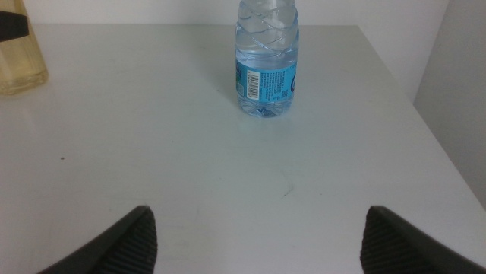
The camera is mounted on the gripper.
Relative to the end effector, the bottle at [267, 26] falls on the right.
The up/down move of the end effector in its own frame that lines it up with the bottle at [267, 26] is 5.6 cm up.
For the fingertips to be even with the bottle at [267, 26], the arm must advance 23.4 cm.
